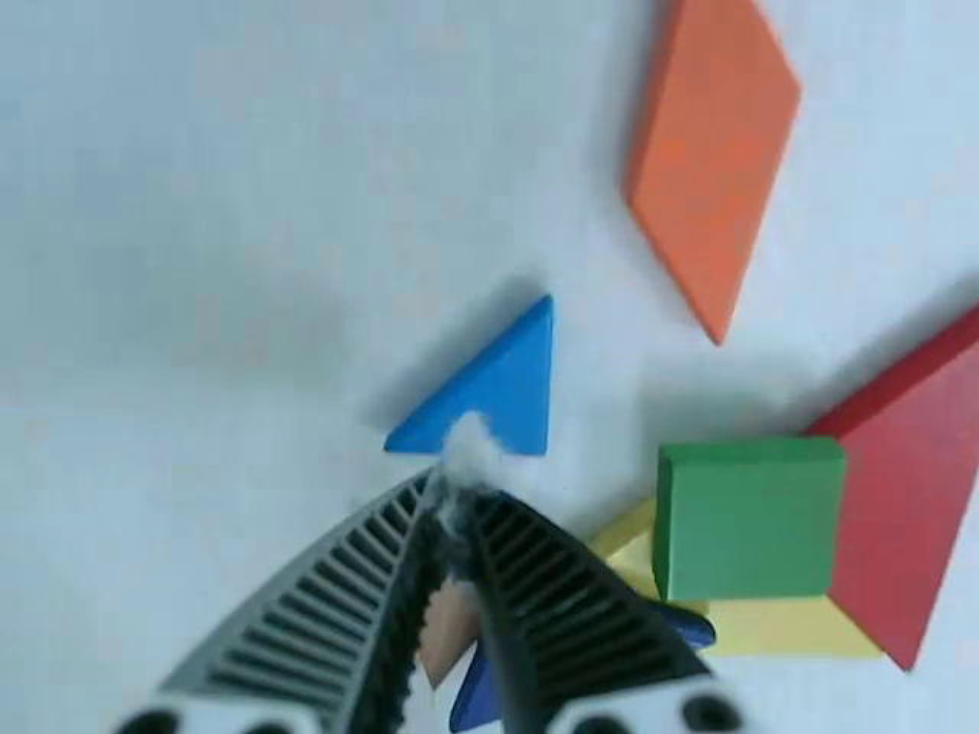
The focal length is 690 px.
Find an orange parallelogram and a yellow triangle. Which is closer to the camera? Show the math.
Orange parallelogram: pixel (715, 153), depth ≈ 12.4 cm
Yellow triangle: pixel (765, 624), depth ≈ 15.8 cm
Depths: 12.4 < 15.8
Closer: orange parallelogram
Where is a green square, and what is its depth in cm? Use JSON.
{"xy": [748, 519], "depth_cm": 13.7}
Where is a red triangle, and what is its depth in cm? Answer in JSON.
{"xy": [906, 490], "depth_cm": 14.5}
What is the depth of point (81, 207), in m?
0.13
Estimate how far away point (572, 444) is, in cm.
15.0
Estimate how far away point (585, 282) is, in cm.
13.6
